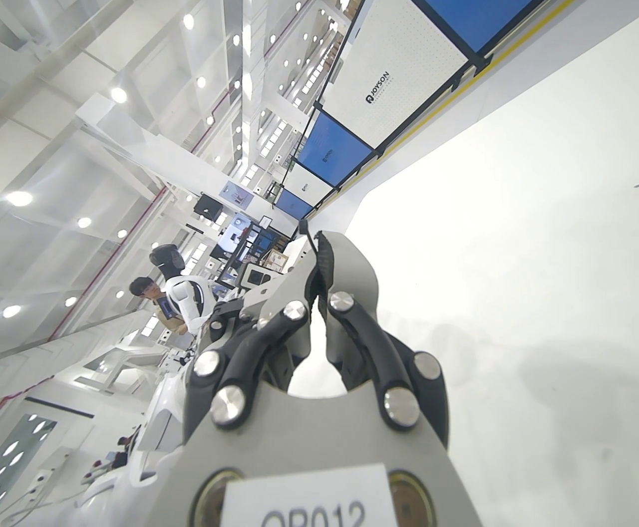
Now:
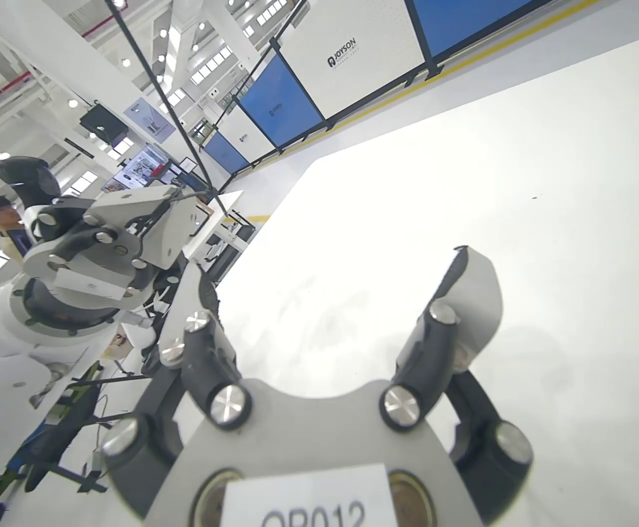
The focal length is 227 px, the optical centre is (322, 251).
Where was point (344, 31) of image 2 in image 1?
[376, 69]
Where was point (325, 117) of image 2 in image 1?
[374, 147]
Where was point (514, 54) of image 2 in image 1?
[580, 12]
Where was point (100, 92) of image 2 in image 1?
[203, 185]
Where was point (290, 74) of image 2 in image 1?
[335, 122]
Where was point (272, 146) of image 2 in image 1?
[330, 187]
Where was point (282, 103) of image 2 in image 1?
[332, 148]
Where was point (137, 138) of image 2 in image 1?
[229, 211]
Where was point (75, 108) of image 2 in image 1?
[190, 201]
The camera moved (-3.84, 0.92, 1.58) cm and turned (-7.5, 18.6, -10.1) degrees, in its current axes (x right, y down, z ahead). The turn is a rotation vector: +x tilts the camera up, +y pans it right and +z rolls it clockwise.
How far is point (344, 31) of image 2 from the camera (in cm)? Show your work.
Match in image 1: (376, 69)
Lens distortion: small
With the camera's turn undone = (376, 69) rotated by (7.5, -18.6, 10.1) degrees = (339, 33)
Parallax in x = 339 - 344 = -5 px, too small to triangulate
Depth by eye ≈ 200.5 cm
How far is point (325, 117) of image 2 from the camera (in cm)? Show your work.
Match in image 1: (374, 147)
Lens distortion: small
With the camera's turn undone = (374, 147) rotated by (7.5, -18.6, 10.1) degrees = (321, 118)
Parallax in x = 321 - 325 = -4 px, too small to triangulate
Depth by eye ≈ 282.7 cm
